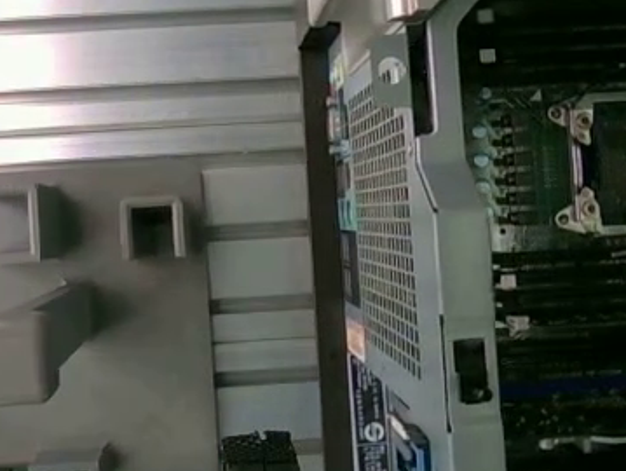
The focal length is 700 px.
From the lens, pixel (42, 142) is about 35.9 cm away.
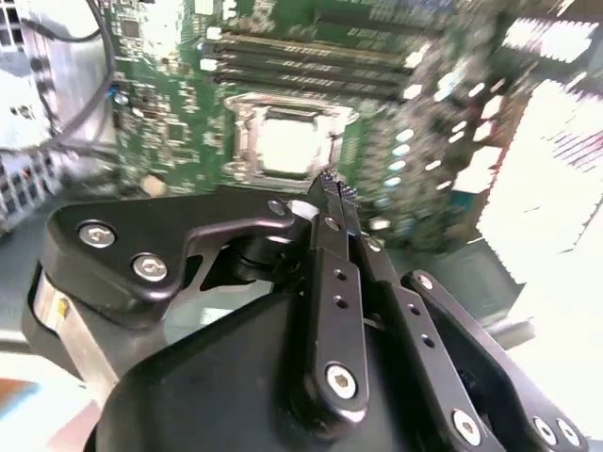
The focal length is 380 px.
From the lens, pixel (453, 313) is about 10.4 cm away.
